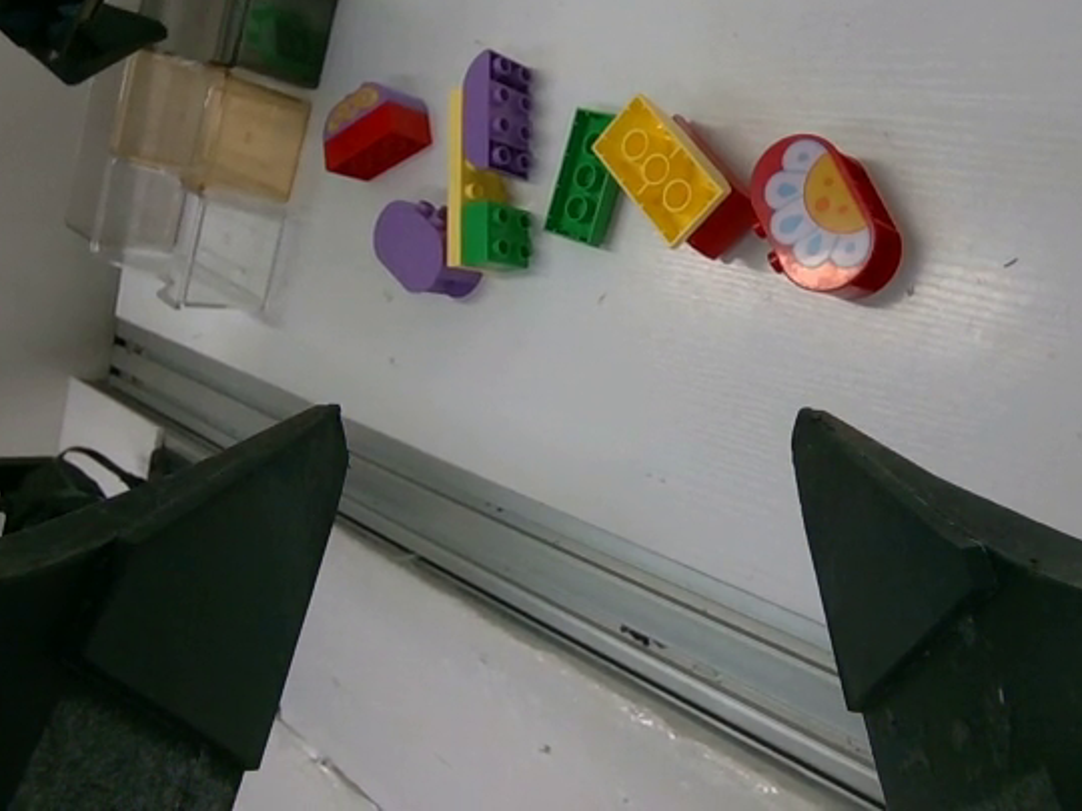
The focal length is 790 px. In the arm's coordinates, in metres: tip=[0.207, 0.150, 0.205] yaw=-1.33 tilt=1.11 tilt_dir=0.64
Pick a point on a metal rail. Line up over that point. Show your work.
Metal rail: at (598, 553)
Going straight down, the gripper lands at: (894, 415)
Error right in the picture ≈ -0.148 m
Error up in the picture ≈ -0.069 m
Picture right, in the arm's axes = (cos(yaw), sin(yaw)) = (cos(-1.33), sin(-1.33)) = (0.238, -0.971)
Picture up, in the arm's axes = (-sin(yaw), cos(yaw)) = (0.971, 0.238)
Move = error right × picture right + error up × picture up = -0.148 × (0.238, -0.971) + (-0.069) × (0.971, 0.238) = (-0.102, 0.127) m
Target = tip + move = (0.207, 0.150) + (-0.102, 0.127) = (0.105, 0.277) m
Distance to move = √((-0.102)² + 0.127²) = 0.163 m
Lined up already (within 0.02 m)? 0.163 ≥ 0.02, so no
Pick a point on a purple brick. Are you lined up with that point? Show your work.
Purple brick: at (495, 111)
Going straight down, the gripper lands at: (894, 415)
Error right in the picture ≈ -0.183 m
Error up in the picture ≈ 0.153 m
Picture right, in the arm's axes = (cos(yaw), sin(yaw)) = (cos(-1.33), sin(-1.33)) = (0.238, -0.971)
Picture up, in the arm's axes = (-sin(yaw), cos(yaw)) = (0.971, 0.238)
Move = error right × picture right + error up × picture up = -0.183 × (0.238, -0.971) + 0.153 × (0.971, 0.238) = (0.105, 0.214) m
Target = tip + move = (0.207, 0.150) + (0.105, 0.214) = (0.312, 0.364) m
Distance to move = √(0.105² + 0.214²) = 0.238 m
Lined up (within 0.02 m)? 0.238 ≥ 0.02, so no
